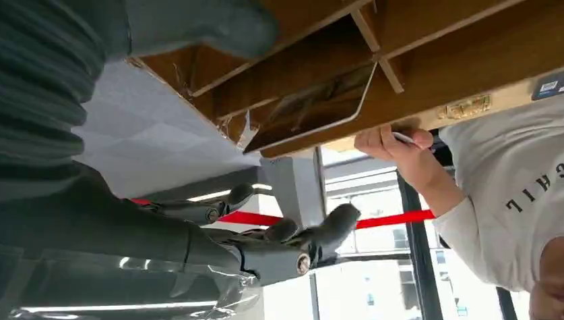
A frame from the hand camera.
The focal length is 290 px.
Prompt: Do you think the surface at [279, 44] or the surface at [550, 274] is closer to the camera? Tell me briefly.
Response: The surface at [279, 44] is nearer.

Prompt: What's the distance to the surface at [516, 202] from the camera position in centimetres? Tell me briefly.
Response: Maybe 67.1 centimeters.

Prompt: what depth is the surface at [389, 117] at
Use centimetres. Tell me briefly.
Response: 14.7 centimeters, roughly.

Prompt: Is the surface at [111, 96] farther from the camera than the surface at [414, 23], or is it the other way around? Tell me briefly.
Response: The surface at [111, 96] is further.

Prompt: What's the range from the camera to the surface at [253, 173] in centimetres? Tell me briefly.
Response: I'd say 349.9 centimeters.

